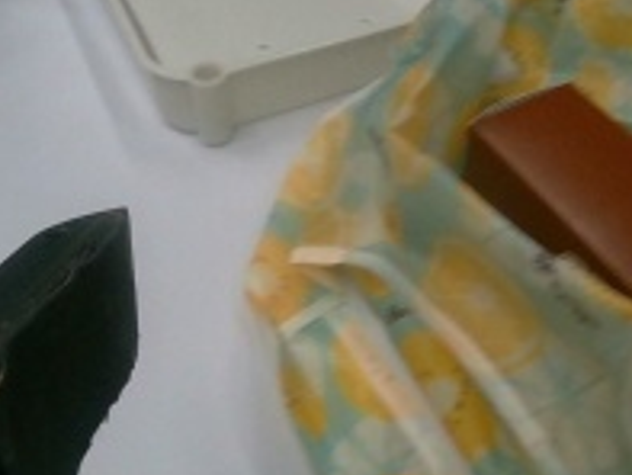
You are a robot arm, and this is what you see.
Estimate the distance from the camera to pixel (43, 107).
(A) 5.4 centimeters
(B) 18.8 centimeters
(C) 10.1 centimeters
(D) 34.9 centimeters
D
Pixel (585, 200) is how far from pixel (17, 412)?
(A) 34.5 centimeters
(B) 20.3 centimeters
B
hey which is further back, pixel (17, 412) or pixel (579, 78)
(A) pixel (17, 412)
(B) pixel (579, 78)
B
Please report the distance between the lens and pixel (14, 277).
(A) 7.8 centimeters
(B) 4.0 centimeters
A
